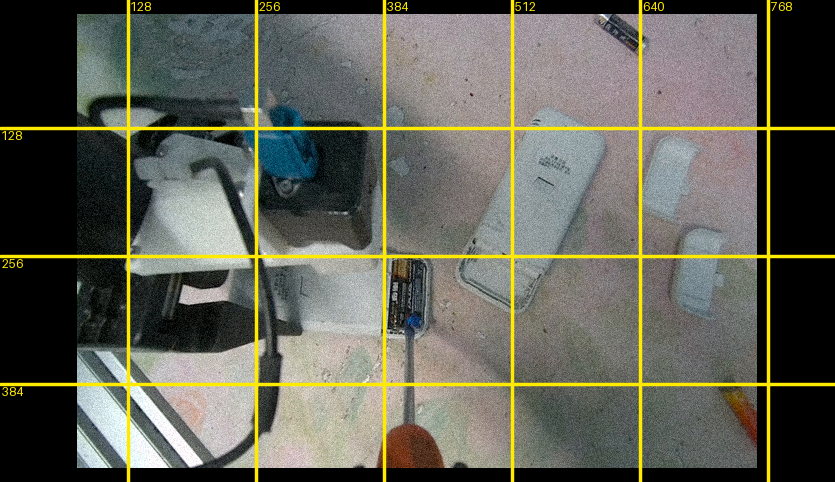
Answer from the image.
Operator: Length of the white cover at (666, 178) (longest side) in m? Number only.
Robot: 0.060
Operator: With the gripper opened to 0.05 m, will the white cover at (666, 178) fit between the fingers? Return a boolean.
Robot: true
